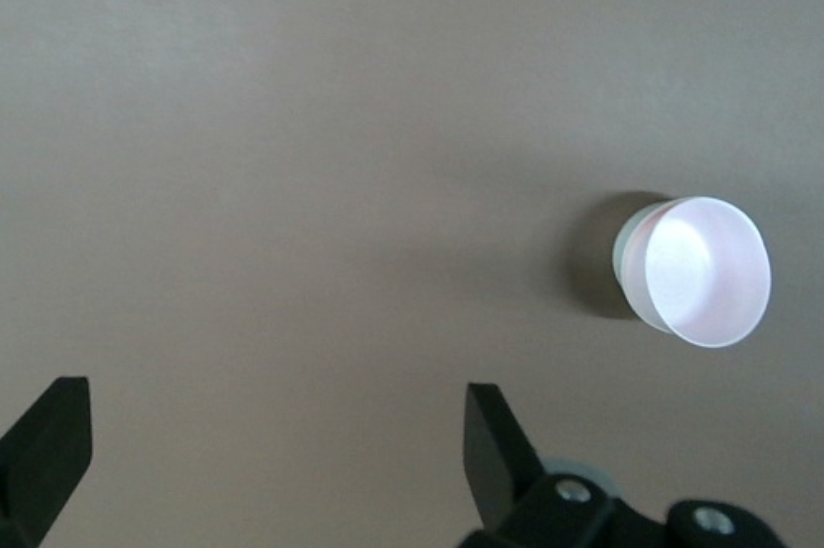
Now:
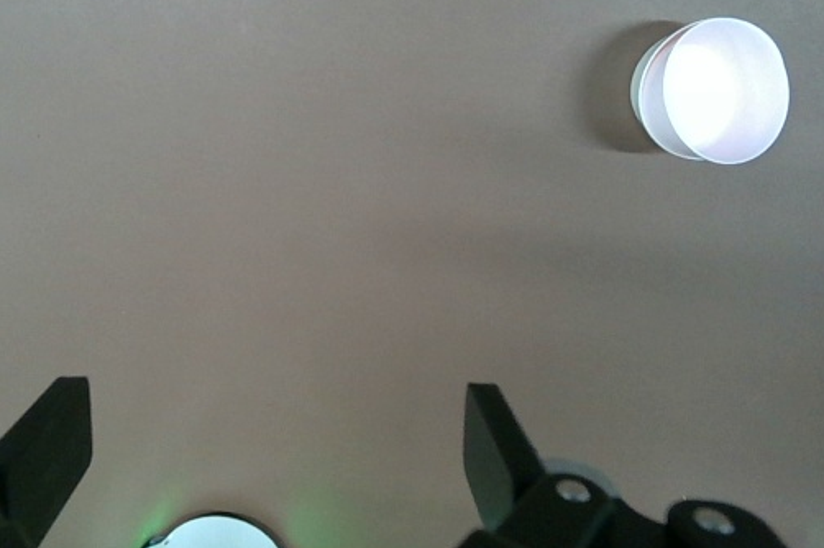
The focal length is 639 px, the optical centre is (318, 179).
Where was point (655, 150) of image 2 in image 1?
[634, 319]
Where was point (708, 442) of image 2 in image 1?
out of view
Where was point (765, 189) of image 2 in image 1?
[744, 366]
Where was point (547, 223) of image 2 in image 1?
[522, 385]
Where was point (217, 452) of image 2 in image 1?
out of view
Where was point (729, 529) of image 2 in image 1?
on the gripper
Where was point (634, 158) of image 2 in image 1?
[613, 326]
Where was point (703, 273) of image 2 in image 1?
[679, 445]
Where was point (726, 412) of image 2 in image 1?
out of view
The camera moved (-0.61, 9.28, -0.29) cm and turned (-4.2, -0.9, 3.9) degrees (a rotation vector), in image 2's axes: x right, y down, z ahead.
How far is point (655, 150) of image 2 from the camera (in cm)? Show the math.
Match in image 1: (634, 319)
Lens distortion: small
With the camera's turn undone = (634, 319) rotated by (4.2, 0.9, -3.9) degrees = (650, 250)
Shift in y = 250 - 150 = 100 px
Pixels from centre = 250 - 179 = 71 px
Depth = (focal length × move down - pixels from centre × move ahead) / shift = (639 × 9.28 - 71 × (-0.29)) / 100 = (5929.92 - (-20.59)) / 100 = 5950.51 / 100 = 59.5 cm
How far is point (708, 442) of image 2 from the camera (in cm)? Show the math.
Match in image 1: out of view, so can't triangulate
Estimated depth ≈ 64.1 cm
